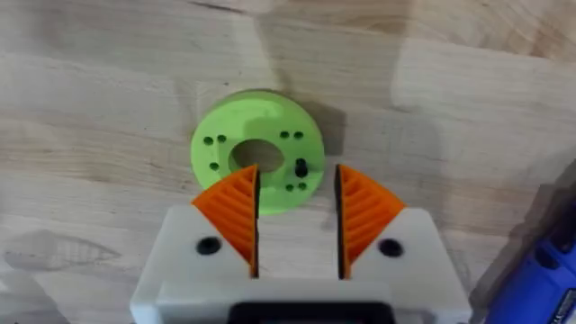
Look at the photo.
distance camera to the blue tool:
24.1cm
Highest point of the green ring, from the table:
2.0cm
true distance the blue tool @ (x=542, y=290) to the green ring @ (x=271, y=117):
23.5cm
